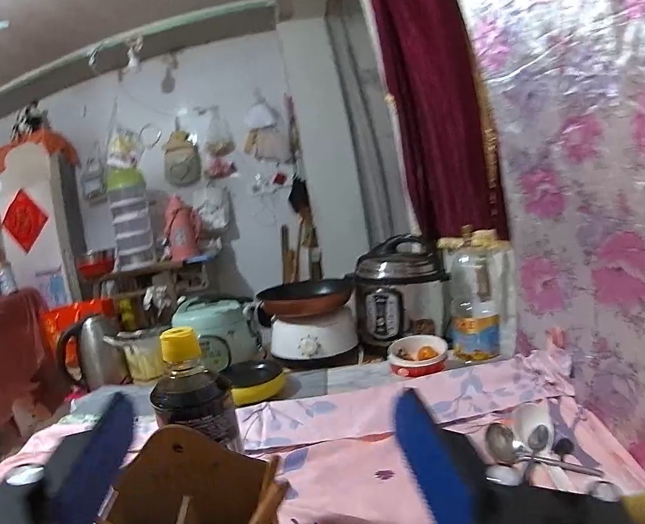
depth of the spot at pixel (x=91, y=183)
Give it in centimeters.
233.0 cm.
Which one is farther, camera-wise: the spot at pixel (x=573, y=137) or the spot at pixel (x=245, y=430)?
The spot at pixel (x=245, y=430).
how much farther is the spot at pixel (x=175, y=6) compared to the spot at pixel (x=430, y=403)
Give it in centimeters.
116.6 cm.
